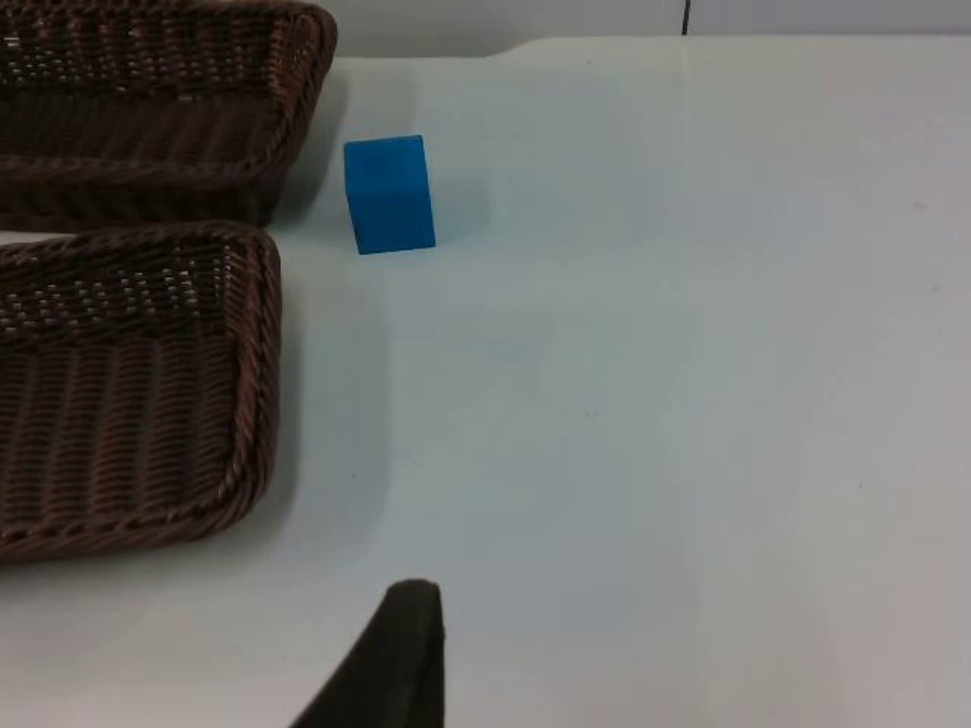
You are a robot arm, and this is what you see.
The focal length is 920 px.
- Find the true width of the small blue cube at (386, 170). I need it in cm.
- 4.7 cm.
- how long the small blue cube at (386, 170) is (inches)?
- 2.6 in.
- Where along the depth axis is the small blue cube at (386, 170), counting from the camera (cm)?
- 54.7 cm.
